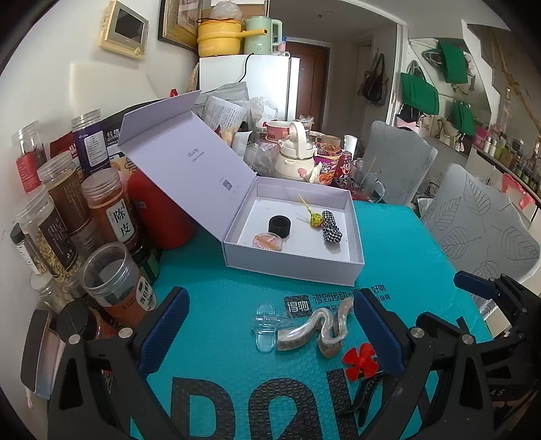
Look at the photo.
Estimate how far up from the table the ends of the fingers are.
0.17 meters
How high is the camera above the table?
0.28 meters
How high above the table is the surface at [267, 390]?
0.00 meters
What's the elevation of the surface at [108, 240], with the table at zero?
0.11 meters
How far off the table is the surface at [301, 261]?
0.04 meters
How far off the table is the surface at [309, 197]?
0.03 meters
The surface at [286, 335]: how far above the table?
0.03 meters
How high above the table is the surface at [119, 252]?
0.10 meters
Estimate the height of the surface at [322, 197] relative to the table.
0.03 meters
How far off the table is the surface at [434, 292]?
0.00 meters
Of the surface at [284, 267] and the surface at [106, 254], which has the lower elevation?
the surface at [284, 267]
